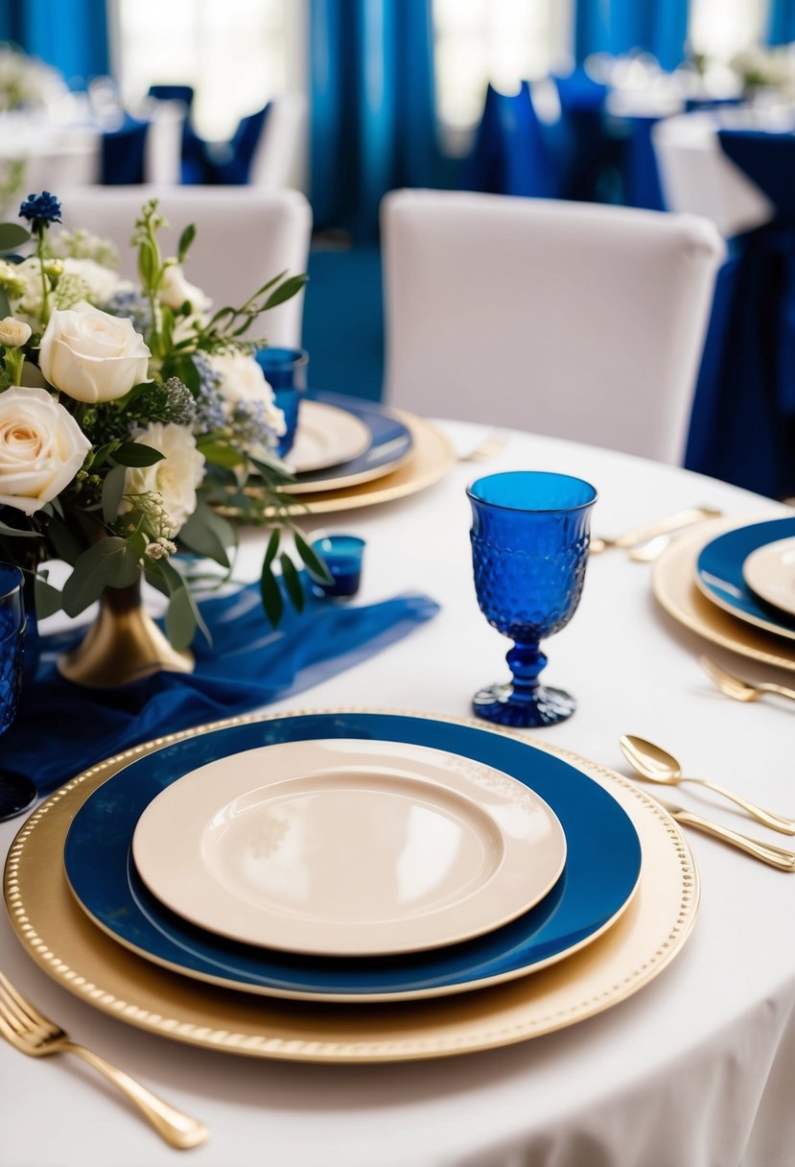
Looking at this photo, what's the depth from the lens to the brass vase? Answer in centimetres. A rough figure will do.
The brass vase appears at a camera distance of 126 centimetres.
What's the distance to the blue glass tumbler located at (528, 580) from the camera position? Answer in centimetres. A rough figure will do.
Judging by eye, the blue glass tumbler located at (528, 580) is 118 centimetres from the camera.
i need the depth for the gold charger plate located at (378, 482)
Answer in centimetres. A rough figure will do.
From where the picture was taken, the gold charger plate located at (378, 482) is about 160 centimetres away.
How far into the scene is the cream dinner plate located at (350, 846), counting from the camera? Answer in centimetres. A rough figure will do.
The z-distance from the camera to the cream dinner plate located at (350, 846) is 102 centimetres.
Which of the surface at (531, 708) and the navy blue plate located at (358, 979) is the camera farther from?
Between the surface at (531, 708) and the navy blue plate located at (358, 979), the more distant from the lens is the surface at (531, 708).
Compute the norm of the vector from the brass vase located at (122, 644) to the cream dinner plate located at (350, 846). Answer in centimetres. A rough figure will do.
The segment joining the brass vase located at (122, 644) and the cream dinner plate located at (350, 846) has a length of 30 centimetres.
